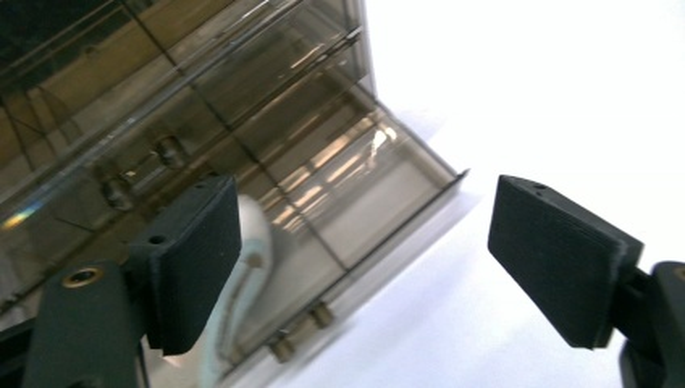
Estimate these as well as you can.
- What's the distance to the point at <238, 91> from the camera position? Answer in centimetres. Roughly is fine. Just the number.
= 14
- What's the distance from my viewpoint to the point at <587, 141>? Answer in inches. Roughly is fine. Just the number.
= 8
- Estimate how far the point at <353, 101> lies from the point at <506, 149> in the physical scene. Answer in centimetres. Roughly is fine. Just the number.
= 10
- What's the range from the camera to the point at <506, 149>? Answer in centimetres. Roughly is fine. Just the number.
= 20
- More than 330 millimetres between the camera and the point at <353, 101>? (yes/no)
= no
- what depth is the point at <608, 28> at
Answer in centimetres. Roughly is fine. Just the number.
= 22
